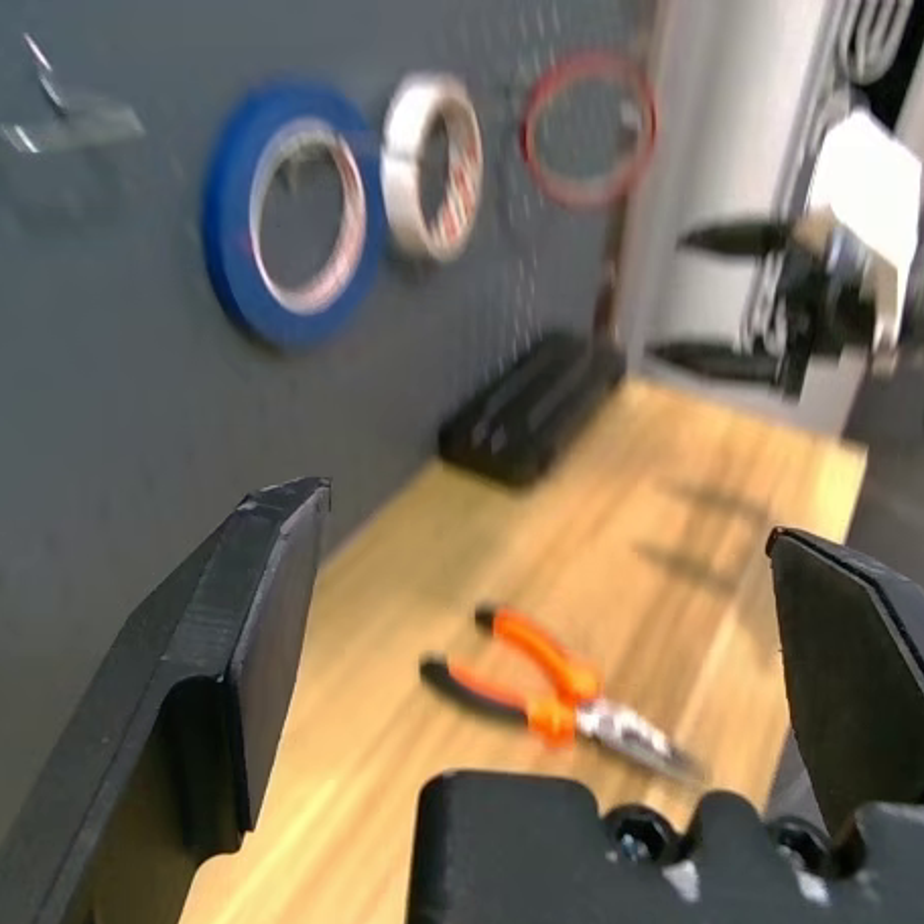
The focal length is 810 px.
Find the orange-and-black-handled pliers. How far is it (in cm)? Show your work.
Position in the image: (577, 709)
Edges: (551, 741), (592, 666)
Size in the image = √((592 − 551)² + (741 − 666)²) = 85 px
Actual size ≈ 4.5 cm
Depth = focal length × actual size / size in the image = 810 × 4.5 / 85 = 42.9 cm
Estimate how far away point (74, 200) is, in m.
0.271
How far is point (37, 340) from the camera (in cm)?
27.2
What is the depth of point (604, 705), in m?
0.421
